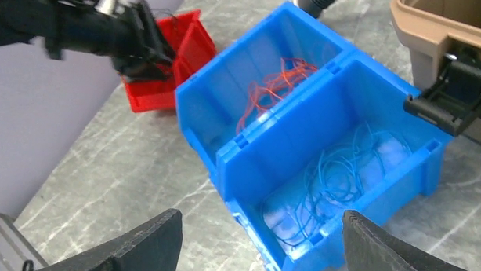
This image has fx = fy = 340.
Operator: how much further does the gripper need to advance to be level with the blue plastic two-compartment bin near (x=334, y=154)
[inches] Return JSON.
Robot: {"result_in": 9.4}
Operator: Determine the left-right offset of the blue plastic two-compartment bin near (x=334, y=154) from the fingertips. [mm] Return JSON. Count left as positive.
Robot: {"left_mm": -89}
